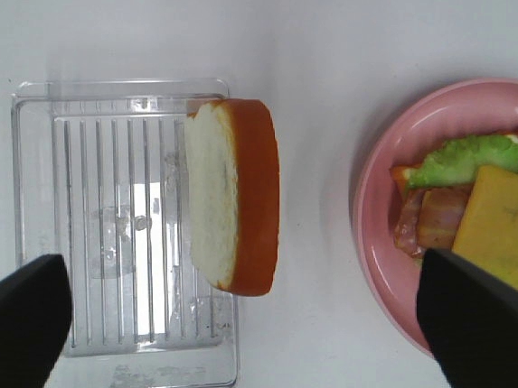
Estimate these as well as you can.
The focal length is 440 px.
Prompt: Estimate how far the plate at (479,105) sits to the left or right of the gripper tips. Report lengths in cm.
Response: 17.8 cm right to line up with the plate at (479,105).

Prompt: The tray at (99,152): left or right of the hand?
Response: Left, no doubt.

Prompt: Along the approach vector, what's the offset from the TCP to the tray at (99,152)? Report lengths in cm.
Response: Around 20.6 cm to go.

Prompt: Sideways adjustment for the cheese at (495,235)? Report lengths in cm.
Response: Best guess: 17.5 cm right.

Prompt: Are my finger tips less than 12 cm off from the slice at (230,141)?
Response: Yes

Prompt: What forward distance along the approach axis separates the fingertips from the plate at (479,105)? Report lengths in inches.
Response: Around 8.9 in to go.

